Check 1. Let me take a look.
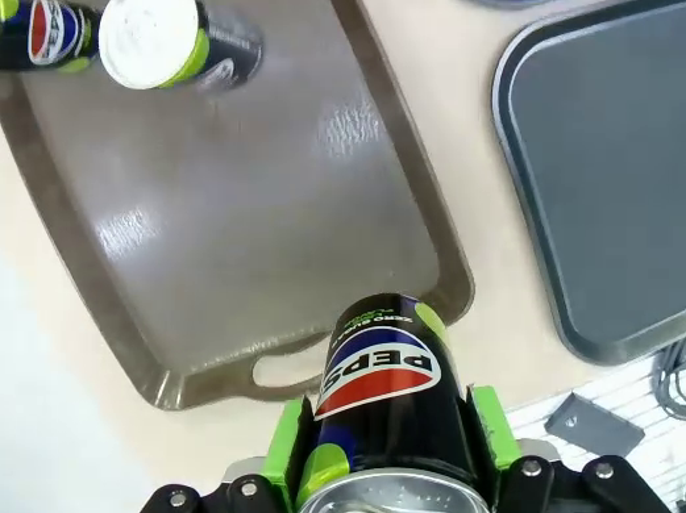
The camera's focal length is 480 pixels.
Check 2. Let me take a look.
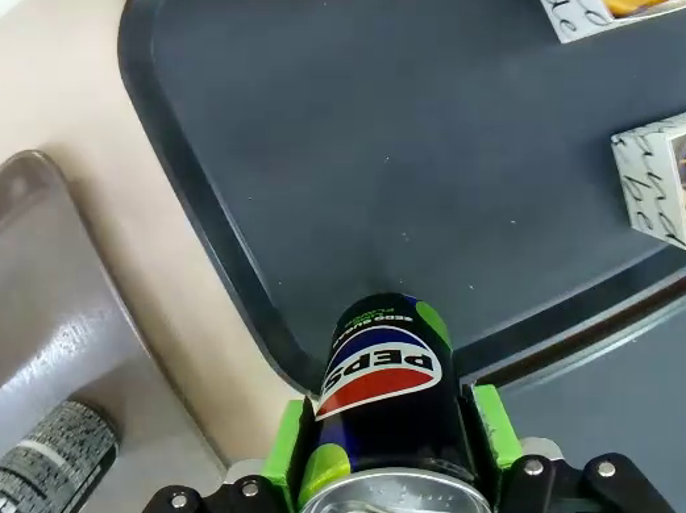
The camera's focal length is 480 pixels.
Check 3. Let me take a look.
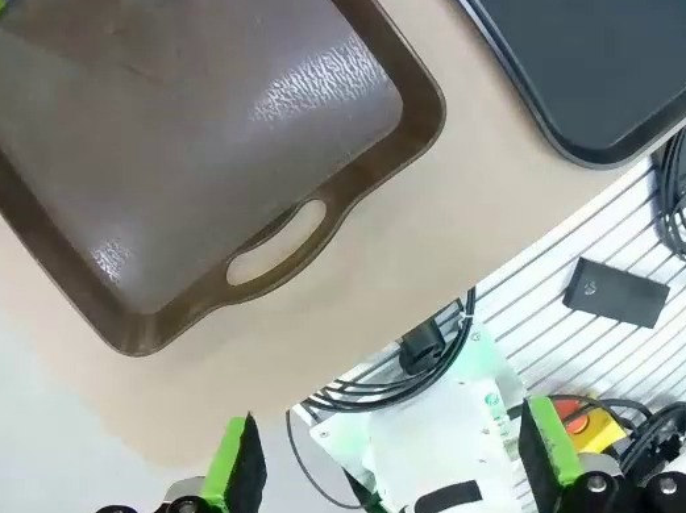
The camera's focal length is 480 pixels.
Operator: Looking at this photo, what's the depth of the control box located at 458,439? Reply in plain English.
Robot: The picture puts the control box located at 458,439 at a depth of 17.4 inches.
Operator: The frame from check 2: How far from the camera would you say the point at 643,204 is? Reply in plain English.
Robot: Relative to the camera, the point at 643,204 sits at a depth of 7.9 inches.
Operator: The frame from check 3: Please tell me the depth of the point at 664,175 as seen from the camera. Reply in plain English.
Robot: The depth at the point at 664,175 is 18.2 inches.
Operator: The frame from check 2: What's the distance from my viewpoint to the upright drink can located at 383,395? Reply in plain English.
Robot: The camera is separated from the upright drink can located at 383,395 by 5.2 inches.
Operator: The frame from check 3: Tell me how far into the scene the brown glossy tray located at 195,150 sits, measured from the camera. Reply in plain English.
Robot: The brown glossy tray located at 195,150 has a depth from the camera of 11.9 inches.
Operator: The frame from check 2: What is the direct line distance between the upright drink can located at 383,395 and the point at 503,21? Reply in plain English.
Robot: Going straight from the upright drink can located at 383,395 to the point at 503,21 covers 7.0 inches.
